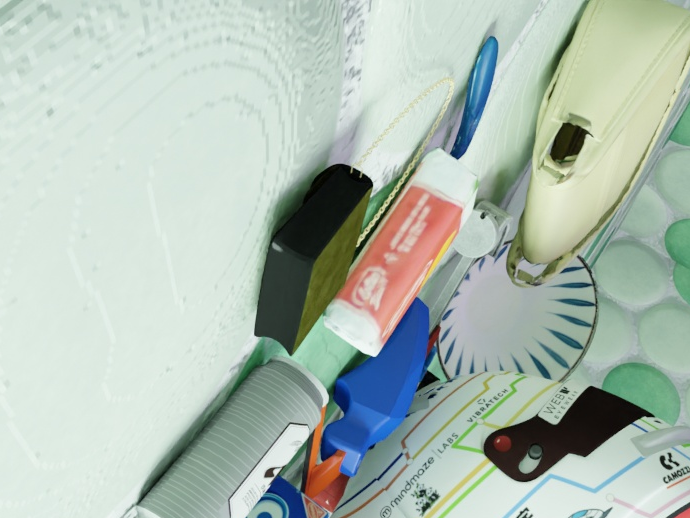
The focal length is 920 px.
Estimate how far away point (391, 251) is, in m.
0.510
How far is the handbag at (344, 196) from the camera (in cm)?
44.5
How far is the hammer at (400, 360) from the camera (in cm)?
79.7
